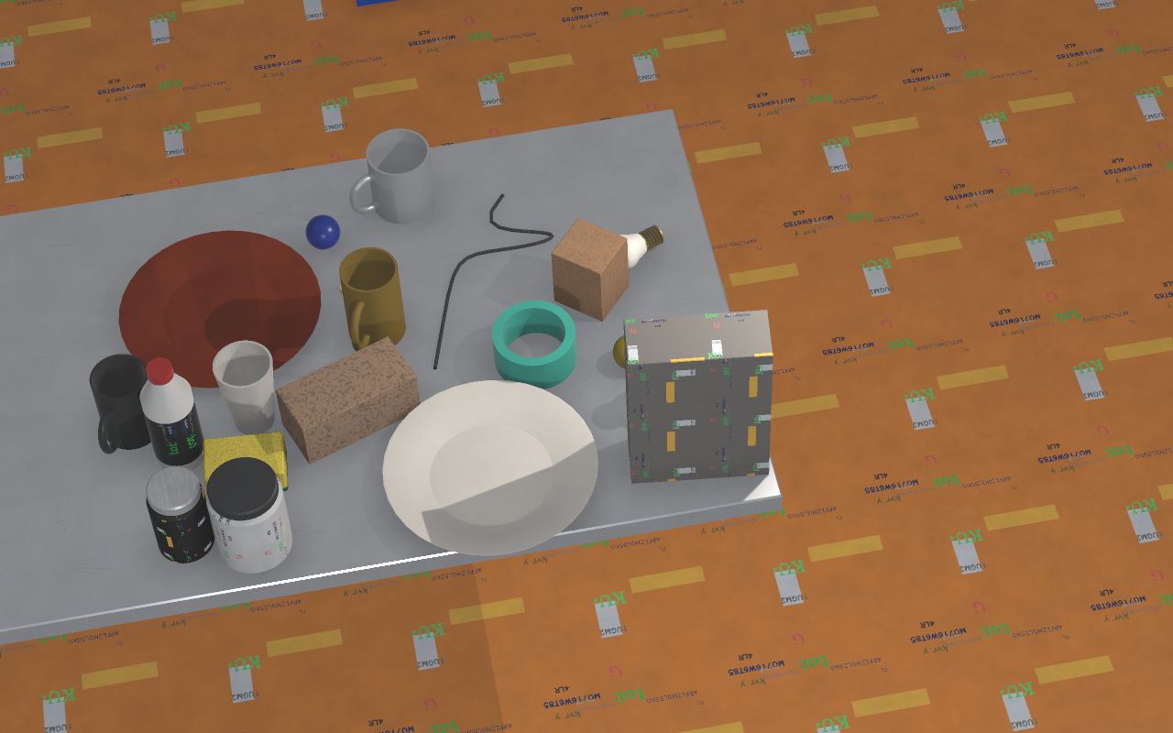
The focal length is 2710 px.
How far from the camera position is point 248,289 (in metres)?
3.332

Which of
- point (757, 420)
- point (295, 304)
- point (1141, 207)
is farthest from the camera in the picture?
point (1141, 207)

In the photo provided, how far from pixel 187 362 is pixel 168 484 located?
27.2 cm

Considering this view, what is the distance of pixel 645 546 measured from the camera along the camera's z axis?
13.722 feet

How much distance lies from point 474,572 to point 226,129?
1.044 metres

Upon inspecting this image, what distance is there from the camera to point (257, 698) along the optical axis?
13.250 ft

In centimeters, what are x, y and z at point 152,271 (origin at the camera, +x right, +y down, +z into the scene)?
(-53.6, -11.7, 334.3)

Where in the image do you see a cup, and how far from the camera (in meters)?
[246,385], 3.112 meters

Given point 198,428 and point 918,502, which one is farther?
point 918,502

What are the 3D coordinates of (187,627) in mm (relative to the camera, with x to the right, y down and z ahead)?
(-607, 397, 4120)

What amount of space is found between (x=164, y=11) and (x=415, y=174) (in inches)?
68.83

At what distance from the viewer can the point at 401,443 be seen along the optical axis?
316.4 centimetres

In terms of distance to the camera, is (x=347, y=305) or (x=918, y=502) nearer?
(x=347, y=305)

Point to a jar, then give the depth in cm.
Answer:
(180, 515), 301.8 cm

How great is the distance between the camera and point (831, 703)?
4001mm

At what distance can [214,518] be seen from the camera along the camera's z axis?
3.008m

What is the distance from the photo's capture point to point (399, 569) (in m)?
3.095

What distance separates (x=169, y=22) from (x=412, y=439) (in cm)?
196.6

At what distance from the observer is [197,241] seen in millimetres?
3369
